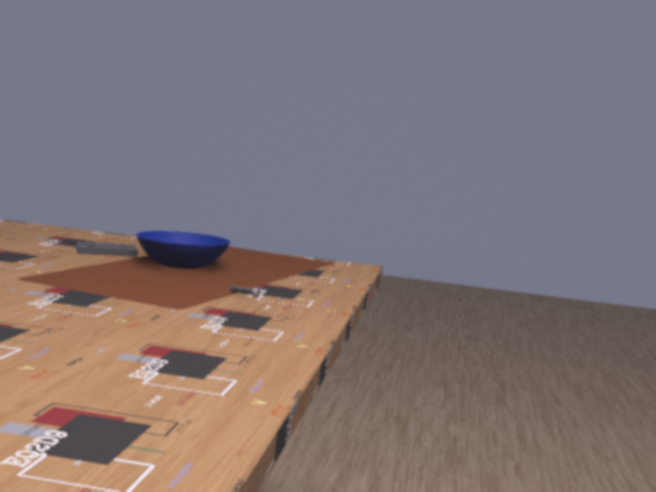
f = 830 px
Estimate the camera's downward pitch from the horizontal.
7 degrees.
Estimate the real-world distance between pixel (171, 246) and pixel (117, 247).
5.7 inches.
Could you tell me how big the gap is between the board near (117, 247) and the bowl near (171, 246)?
1.0 inches.
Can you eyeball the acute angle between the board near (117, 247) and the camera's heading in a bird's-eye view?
71 degrees.
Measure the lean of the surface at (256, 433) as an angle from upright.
90 degrees.
